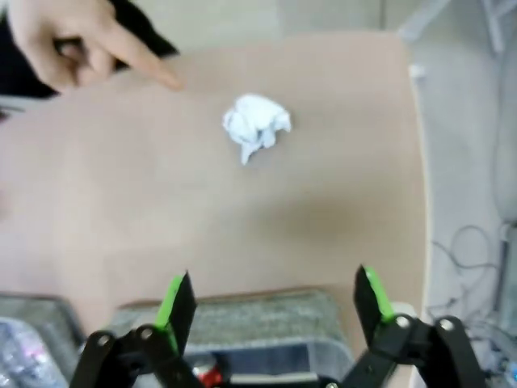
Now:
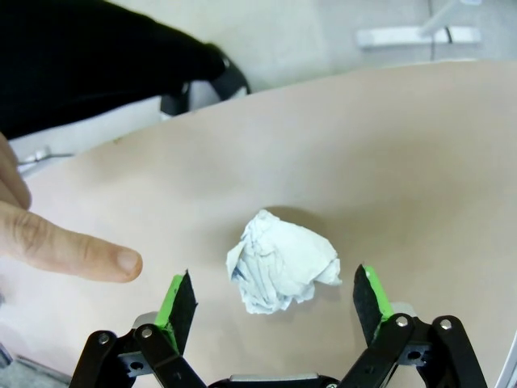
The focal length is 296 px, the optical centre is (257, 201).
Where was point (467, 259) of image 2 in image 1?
[367, 136]
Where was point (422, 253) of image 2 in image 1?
[338, 129]
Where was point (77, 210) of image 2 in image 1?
[120, 108]
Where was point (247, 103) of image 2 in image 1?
[246, 49]
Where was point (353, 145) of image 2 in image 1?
[297, 70]
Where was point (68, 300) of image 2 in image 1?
[81, 189]
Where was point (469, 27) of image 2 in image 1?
[416, 66]
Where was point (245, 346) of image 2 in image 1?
[226, 201]
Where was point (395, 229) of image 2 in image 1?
[320, 114]
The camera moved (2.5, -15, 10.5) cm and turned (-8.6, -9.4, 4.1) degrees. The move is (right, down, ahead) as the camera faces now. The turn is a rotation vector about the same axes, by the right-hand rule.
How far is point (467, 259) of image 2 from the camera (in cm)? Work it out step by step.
Match in image 1: (367, 136)
Lens distortion: too large to triangulate
Depth ≈ 14.2 cm
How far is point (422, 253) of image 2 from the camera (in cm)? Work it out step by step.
Match in image 1: (338, 129)
Lens distortion: too large to triangulate
Depth ≈ 14.9 cm
